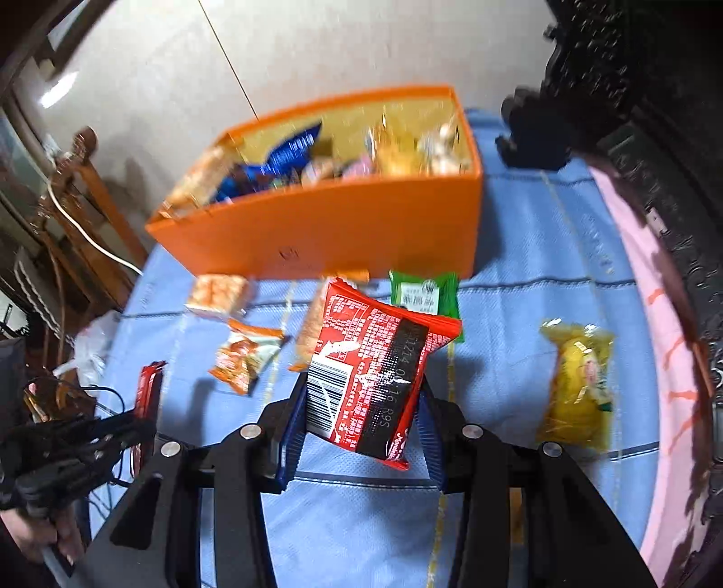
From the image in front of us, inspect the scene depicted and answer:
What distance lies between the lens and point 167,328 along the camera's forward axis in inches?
12.45

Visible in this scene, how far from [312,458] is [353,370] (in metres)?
0.14

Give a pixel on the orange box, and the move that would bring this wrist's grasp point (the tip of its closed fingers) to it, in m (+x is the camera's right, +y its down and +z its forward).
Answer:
(335, 235), offset (-0.023, -0.094, 0.089)

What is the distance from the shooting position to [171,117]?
1.122ft

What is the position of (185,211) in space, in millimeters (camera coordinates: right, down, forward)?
(-162, -88, 208)

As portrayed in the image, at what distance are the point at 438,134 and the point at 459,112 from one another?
3.2cm

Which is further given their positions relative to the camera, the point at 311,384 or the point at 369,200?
the point at 369,200

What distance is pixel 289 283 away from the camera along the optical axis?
294 mm

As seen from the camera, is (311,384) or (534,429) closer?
(311,384)

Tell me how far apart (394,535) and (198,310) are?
0.30 meters

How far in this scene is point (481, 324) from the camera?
22.3cm

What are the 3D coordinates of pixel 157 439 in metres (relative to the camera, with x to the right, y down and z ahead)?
(-0.246, 0.157, 0.239)

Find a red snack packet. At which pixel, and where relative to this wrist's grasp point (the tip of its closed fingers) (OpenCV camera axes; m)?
(371,367), offset (0.002, -0.013, -0.022)

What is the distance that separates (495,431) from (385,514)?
105 millimetres

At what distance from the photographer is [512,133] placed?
26.8 centimetres

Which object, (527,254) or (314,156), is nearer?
(527,254)

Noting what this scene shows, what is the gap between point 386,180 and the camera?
0.16 m

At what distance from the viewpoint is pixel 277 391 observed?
9.40 inches

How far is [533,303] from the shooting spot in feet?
0.72
